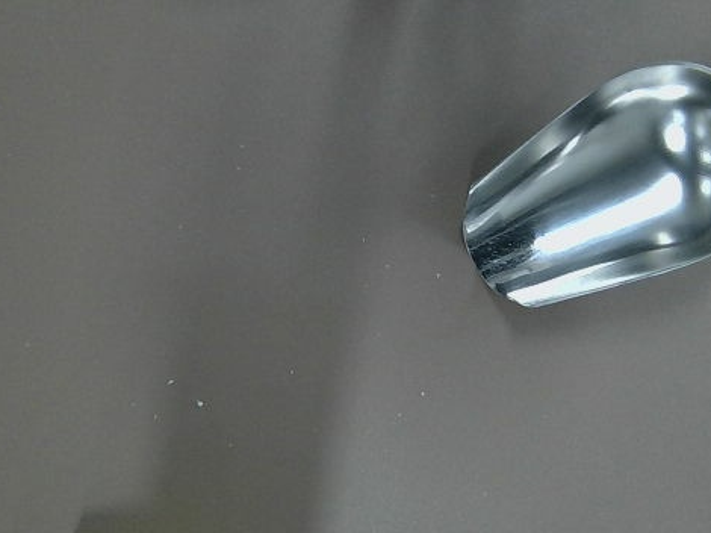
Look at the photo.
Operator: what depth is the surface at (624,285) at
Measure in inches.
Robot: 14.2 inches
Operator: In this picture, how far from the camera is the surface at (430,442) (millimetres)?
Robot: 364 millimetres
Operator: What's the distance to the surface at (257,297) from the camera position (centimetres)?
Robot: 37.7 centimetres
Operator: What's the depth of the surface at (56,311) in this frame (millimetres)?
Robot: 385 millimetres
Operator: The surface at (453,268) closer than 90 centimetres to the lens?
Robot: yes
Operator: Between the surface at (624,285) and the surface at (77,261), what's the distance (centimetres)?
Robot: 29.1 centimetres
